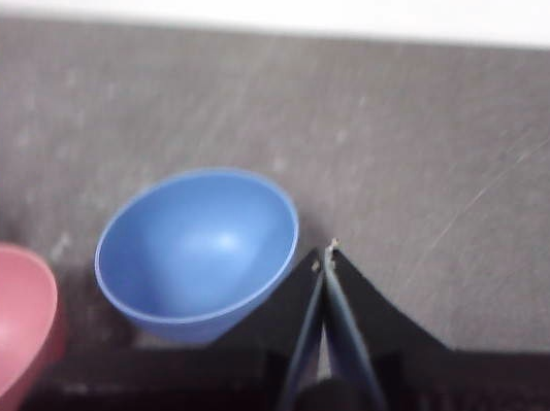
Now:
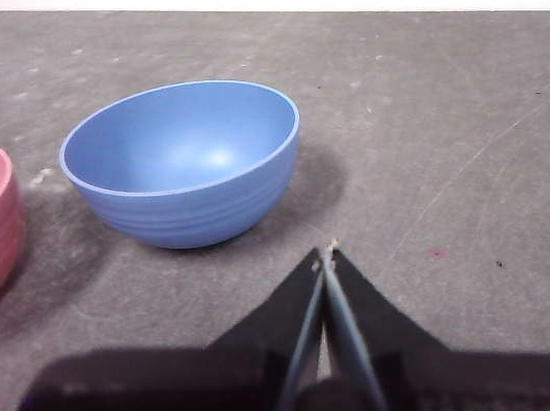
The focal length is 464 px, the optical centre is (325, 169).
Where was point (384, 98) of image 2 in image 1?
[367, 156]
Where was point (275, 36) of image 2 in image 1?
[263, 67]
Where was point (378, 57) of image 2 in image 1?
[361, 101]
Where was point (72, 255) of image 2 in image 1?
[103, 339]
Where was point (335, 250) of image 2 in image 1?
on the gripper
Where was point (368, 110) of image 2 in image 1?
[353, 171]
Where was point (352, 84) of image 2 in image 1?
[338, 137]
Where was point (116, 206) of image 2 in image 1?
[152, 331]
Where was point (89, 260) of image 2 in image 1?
[119, 343]
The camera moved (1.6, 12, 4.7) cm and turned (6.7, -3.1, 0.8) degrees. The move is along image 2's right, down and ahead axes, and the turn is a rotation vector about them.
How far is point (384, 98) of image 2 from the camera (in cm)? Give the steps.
Match in image 1: (367, 156)
Lens distortion: small
With the camera's turn undone = (367, 156) rotated by (-6.7, 3.1, -0.8) degrees = (393, 210)
Shift in y = 210 - 98 = 112 px
Pixels from centre = 210 - 169 = 41 px
Depth = (focal length * move down - pixels from centre * move ahead) / shift = (464 * 12 - 41 * 4.7) / 112 = (5568 - 192.7) / 112 = 5375.3 / 112 = 48.0 cm
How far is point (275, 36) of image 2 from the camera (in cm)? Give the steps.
Match in image 1: (263, 67)
Lens distortion: small
With the camera's turn undone = (263, 67) rotated by (-6.7, 3.1, -0.8) degrees = (288, 124)
Shift in y = 124 - 36 = 88 px
Pixels from centre = 124 - 169 = -45 px
Depth = (focal length * move down - pixels from centre * move ahead) / shift = (464 * 12 - (-45) * 4.7) / 88 = (5568 - (-211.5)) / 88 = 5779.5 / 88 = 65.7 cm
